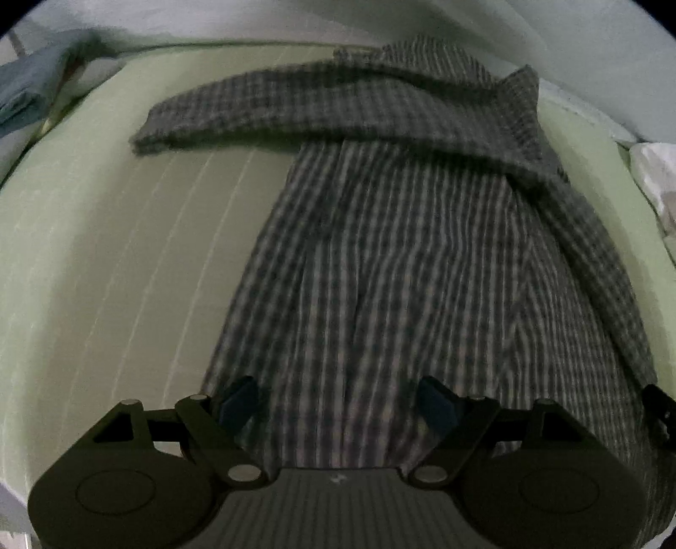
- How far is the spot at (495, 253) away from the checked grey shirt near (380, 262) in millimeters? Reply in plain English.
- I get 89 millimetres.
- How far is the spot at (209, 54) away from the spot at (347, 172) in millimeters? Reply in plain English.
- I get 371 millimetres.
- How far is the spot at (484, 111) away from the spot at (371, 117) in millimeters? Reply in plain English.
- I get 156 millimetres.
- How far is the spot at (576, 224) away from the spot at (392, 270) in millimeters? Reply in plain English.
- I get 187 millimetres.
- Find the distance between the checked grey shirt near (380, 262) and the camera. [millimeters] Reply in plain English.
- That's 184 millimetres.
- Could you estimate how far the spot at (576, 224) is from the camera in millimeters? Reply in plain English.
- Approximately 218 millimetres.
- How far back from the lens is the spot at (495, 253) in millimeters? Reply in plain English.
- Around 205 millimetres.
